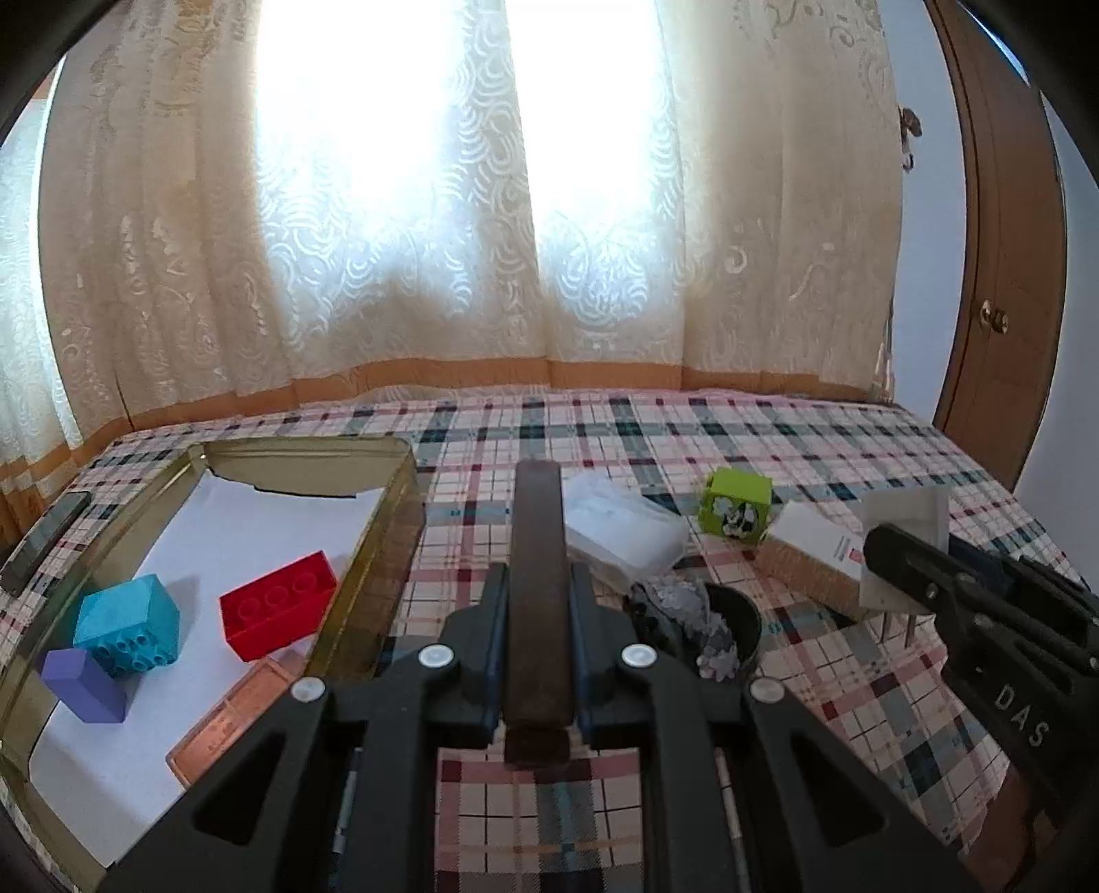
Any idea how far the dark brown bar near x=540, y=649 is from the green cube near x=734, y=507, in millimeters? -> approx. 182 millimeters
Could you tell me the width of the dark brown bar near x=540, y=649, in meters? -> approx. 0.015 meters
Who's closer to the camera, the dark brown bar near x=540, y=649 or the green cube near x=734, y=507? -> the dark brown bar
